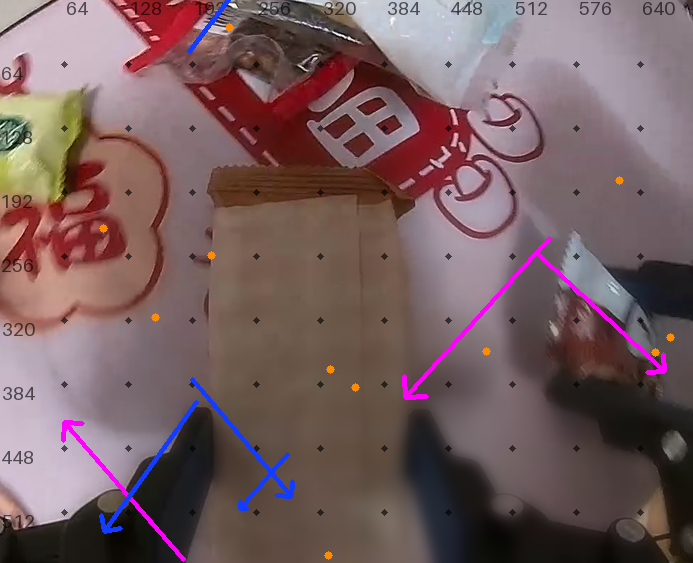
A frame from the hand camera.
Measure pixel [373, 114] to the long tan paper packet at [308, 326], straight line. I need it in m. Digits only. 0.099
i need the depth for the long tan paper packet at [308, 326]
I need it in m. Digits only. 0.114
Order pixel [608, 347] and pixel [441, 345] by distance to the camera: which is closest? pixel [608, 347]
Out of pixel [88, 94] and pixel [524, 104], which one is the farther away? pixel [524, 104]
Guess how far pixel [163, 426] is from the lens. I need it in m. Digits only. 0.128
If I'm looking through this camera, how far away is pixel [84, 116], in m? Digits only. 0.143
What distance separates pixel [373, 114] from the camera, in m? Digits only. 0.169
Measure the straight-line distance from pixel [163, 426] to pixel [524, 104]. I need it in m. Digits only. 0.210
